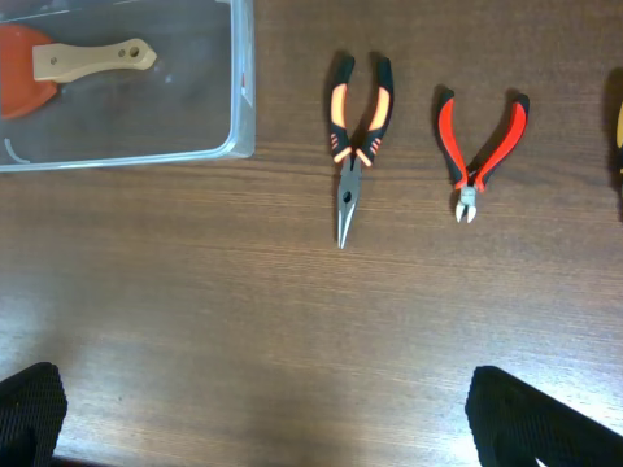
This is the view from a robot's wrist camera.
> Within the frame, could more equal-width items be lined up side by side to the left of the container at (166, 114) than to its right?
No.
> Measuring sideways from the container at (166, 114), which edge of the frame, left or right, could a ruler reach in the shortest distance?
Left.
